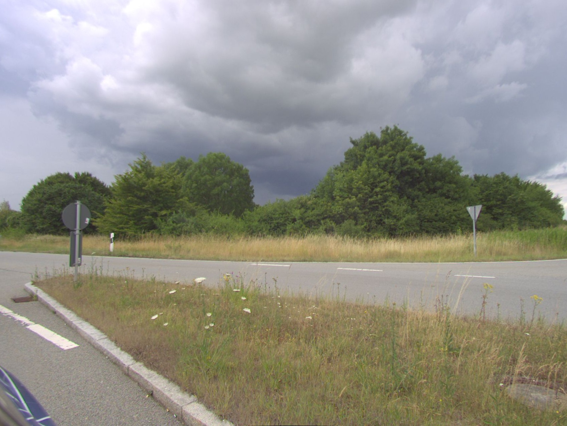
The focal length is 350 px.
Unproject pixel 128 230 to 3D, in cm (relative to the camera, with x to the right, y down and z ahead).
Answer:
(-1126, 121, 2614)

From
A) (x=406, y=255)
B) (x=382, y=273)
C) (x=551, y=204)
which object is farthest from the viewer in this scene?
(x=551, y=204)

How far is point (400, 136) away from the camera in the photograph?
31405 millimetres

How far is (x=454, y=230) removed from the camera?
87.5ft

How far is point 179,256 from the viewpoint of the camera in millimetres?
15890

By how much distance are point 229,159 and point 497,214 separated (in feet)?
85.0

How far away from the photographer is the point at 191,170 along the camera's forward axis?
34.7 meters

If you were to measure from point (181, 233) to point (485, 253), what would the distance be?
18.9 metres

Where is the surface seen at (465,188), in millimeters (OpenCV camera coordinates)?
(15275, -1991, 29094)

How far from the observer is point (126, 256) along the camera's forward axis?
16423mm

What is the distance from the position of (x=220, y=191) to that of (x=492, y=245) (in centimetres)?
2156

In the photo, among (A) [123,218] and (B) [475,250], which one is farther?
(A) [123,218]

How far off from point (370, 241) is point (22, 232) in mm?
37014

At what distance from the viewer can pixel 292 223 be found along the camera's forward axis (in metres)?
27.6

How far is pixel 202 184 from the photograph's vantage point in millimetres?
31825

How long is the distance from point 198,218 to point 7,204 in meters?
72.8

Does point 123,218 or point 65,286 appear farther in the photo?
point 123,218

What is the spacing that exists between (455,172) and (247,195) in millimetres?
18713

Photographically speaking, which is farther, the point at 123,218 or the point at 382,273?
the point at 123,218

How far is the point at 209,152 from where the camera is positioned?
1354 inches

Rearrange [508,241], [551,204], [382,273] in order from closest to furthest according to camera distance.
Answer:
[382,273] → [508,241] → [551,204]

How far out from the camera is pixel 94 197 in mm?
40714

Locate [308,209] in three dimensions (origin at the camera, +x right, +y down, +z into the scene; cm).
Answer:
(202, -27, 2875)
